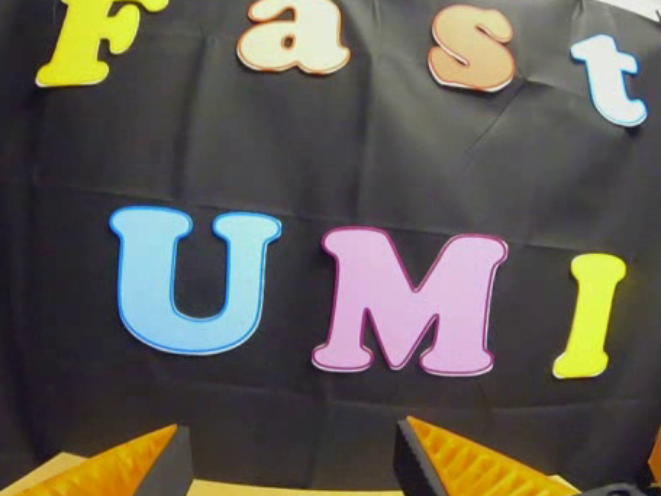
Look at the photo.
Input: What's the camera depth reading for pixel (297, 103) in inches?
Output: Around 35.5 in.
Input: What's the camera depth reading for pixel (477, 79) in inches?
Output: Around 36.6 in.
Input: What's the camera depth reading for pixel (45, 44) in inches?
Output: Around 34.4 in.
Input: What's the camera depth reading for pixel (457, 302) in inches?
Output: Around 34.5 in.
Input: What's the camera depth reading for pixel (258, 45) in inches?
Output: Around 36.0 in.
Input: What's the camera depth reading for pixel (618, 271) in inches?
Output: Around 36.0 in.
